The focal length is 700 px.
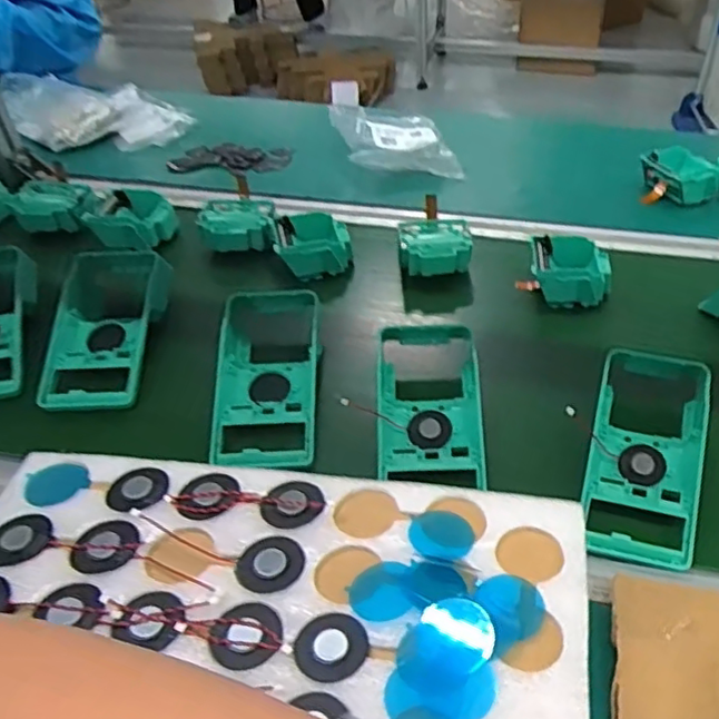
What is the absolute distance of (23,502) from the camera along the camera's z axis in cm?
40.6

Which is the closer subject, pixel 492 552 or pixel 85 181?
pixel 492 552

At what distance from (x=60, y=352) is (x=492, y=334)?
0.411 m

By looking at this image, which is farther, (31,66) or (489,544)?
(31,66)

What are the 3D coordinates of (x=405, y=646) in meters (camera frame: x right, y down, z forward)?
(0.022, 0.133, 0.310)

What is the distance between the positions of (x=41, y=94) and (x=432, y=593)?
115.3 centimetres

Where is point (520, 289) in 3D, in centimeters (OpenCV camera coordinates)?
(16.9, -7.1, 72.2)

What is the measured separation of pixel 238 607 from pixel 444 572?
0.337ft

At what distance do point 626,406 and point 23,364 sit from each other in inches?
21.12

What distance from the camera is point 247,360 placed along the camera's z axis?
26.02 inches

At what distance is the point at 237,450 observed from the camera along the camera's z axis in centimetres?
56.6

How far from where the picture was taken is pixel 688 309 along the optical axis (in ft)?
2.238

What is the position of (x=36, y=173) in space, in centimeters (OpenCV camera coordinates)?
(-42.5, -24.3, 100.7)

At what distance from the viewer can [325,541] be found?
0.359m

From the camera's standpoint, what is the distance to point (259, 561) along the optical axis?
0.355 m

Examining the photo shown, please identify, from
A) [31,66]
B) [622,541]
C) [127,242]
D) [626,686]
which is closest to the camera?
[626,686]

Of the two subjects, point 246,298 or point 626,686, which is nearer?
point 626,686

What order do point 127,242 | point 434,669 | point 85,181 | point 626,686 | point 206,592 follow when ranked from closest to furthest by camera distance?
point 434,669 < point 206,592 < point 626,686 < point 127,242 < point 85,181

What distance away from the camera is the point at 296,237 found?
31.12 inches

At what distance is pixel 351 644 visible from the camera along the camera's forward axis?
1.036 ft

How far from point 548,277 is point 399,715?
49.1 centimetres

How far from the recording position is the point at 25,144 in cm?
103.4

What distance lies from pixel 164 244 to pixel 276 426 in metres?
0.342
